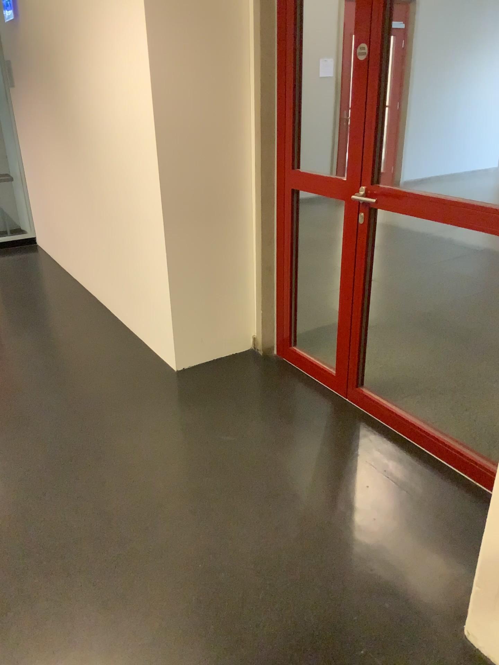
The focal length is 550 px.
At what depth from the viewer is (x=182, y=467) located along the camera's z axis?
7.78 ft

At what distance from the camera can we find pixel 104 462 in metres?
2.41

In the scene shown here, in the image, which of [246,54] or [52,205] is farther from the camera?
[52,205]

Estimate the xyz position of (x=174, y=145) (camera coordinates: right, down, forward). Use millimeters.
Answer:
(-363, -880, 2695)

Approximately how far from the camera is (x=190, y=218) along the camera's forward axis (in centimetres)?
289

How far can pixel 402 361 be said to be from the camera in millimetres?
3223

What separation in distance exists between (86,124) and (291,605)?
3011 millimetres

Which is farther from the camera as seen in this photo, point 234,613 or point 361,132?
point 361,132

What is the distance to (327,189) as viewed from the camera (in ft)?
8.59

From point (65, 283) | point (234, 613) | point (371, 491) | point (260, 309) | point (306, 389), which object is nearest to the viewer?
point (234, 613)

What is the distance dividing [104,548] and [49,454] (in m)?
0.67

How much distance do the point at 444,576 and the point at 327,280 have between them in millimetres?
2123

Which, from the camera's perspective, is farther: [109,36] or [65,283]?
[65,283]

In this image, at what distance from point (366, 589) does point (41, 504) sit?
127cm

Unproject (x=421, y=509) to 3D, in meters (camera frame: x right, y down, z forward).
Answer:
(0.66, 0.70, 2.10)

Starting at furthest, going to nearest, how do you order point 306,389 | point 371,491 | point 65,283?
point 65,283 > point 306,389 > point 371,491

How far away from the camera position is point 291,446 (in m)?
2.50

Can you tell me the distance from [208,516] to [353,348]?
1.11m

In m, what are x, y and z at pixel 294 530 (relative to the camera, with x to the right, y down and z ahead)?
(0.17, 0.75, 2.03)

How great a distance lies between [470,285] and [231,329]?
6.96 ft

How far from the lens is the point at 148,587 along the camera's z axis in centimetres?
180

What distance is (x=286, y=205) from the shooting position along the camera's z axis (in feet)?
9.35

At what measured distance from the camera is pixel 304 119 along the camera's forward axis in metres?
3.56
